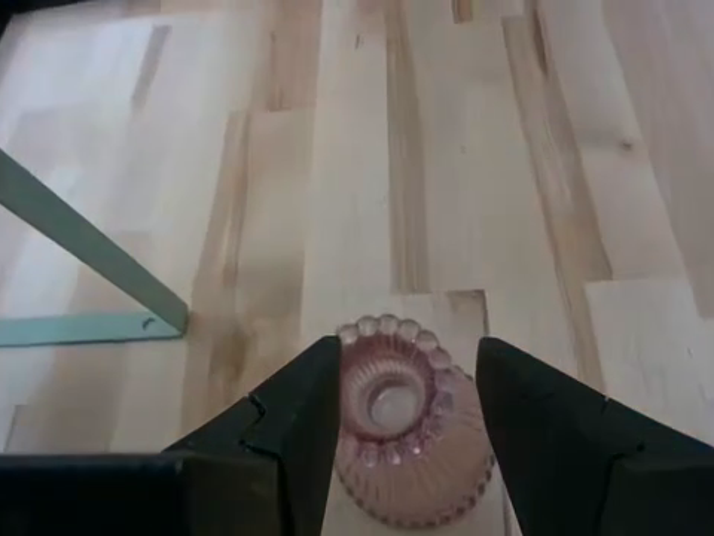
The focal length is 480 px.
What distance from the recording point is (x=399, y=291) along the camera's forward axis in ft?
0.80

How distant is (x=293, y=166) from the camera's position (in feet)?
0.97

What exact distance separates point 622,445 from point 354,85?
11.74 inches

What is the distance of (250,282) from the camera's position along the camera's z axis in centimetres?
26.1

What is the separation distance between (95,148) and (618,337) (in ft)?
1.11

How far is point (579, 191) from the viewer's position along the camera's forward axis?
0.26m

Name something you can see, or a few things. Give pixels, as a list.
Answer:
- pinkish translucent cup (393, 420)

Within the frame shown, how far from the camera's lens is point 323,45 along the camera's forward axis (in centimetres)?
34.3

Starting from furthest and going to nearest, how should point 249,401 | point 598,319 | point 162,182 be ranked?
point 162,182, point 598,319, point 249,401

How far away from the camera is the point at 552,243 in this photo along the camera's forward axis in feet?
0.80

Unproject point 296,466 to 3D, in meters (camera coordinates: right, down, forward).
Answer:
(-0.008, 0.027, 0.066)

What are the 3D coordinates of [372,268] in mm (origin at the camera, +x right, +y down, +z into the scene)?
(8, 0, 253)

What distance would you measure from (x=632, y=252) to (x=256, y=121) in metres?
0.24

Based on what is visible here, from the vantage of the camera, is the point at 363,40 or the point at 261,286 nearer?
the point at 261,286

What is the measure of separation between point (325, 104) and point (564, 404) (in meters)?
0.28

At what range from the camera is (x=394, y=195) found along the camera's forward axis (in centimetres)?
27.3

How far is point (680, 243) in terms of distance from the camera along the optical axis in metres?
0.23

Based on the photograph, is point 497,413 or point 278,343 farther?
point 278,343
